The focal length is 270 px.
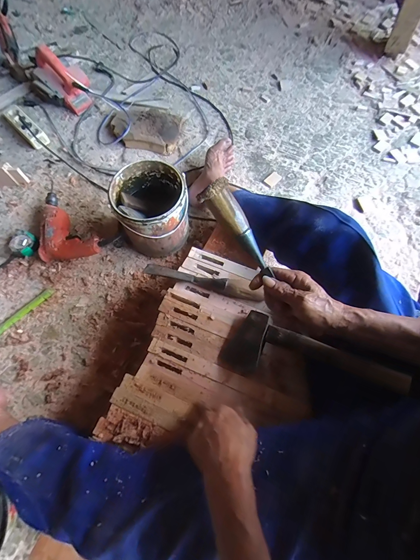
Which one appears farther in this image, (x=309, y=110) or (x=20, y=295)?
(x=309, y=110)

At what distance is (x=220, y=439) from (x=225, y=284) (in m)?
0.288

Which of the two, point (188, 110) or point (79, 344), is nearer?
point (79, 344)

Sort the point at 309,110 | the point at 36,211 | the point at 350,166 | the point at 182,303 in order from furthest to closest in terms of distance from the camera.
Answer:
the point at 309,110
the point at 350,166
the point at 36,211
the point at 182,303

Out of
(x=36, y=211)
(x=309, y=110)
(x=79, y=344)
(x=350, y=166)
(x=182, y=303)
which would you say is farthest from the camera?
(x=309, y=110)

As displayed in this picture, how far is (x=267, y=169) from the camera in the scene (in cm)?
90.4

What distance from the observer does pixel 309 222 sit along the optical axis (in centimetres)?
54.6

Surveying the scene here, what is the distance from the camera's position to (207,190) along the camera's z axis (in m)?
0.366

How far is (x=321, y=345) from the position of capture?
45.4 cm

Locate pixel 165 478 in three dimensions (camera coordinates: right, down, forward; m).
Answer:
(-0.068, 0.297, 0.399)

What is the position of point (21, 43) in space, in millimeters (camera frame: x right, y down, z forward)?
(-781, -981, 1116)

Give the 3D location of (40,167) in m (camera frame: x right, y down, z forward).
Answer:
(-0.556, -0.370, 0.879)

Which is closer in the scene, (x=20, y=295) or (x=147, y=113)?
(x=20, y=295)

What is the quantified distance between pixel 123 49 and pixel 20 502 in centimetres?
150.4

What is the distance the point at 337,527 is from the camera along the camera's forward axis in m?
0.327

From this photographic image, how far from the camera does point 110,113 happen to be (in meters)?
0.983

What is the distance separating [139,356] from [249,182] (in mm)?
629

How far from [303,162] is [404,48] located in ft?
2.507

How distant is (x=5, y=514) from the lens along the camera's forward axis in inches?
19.50

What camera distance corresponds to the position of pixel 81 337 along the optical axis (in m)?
0.681

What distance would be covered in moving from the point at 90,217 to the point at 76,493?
0.672 meters

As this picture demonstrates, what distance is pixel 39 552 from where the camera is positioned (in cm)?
47.4

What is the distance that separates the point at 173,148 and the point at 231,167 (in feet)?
0.703
